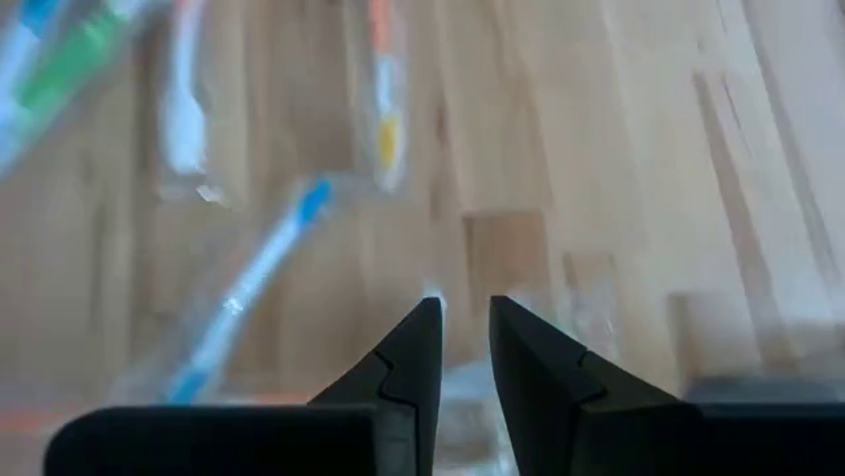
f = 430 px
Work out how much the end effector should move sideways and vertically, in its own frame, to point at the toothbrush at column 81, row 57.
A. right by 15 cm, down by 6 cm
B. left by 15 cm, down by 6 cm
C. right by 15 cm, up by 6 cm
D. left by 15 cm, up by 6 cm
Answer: D.
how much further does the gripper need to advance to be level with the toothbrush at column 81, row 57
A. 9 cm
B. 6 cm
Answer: A.
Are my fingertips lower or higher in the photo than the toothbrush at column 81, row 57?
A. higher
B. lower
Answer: B.
